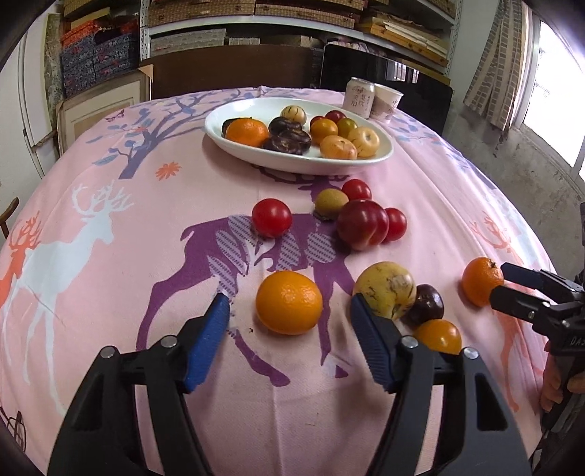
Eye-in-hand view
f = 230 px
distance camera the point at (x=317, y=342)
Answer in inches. I'd estimate 4.9 inches.
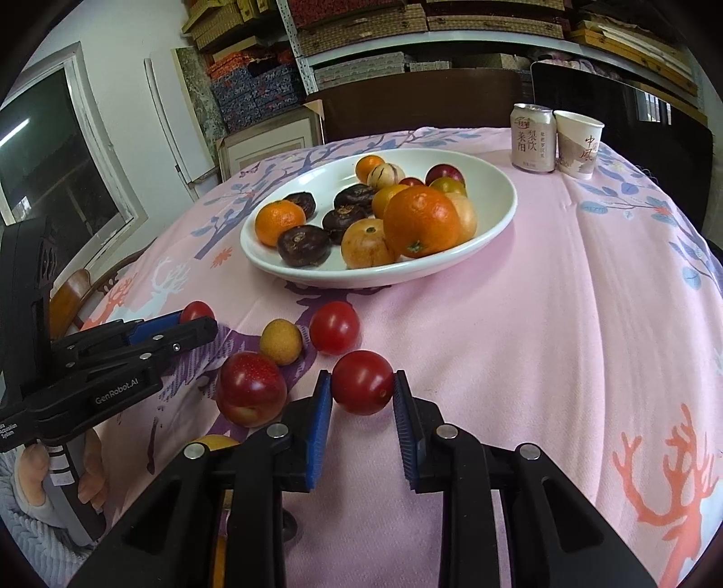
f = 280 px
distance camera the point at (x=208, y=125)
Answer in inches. I'd estimate 43.8 inches.
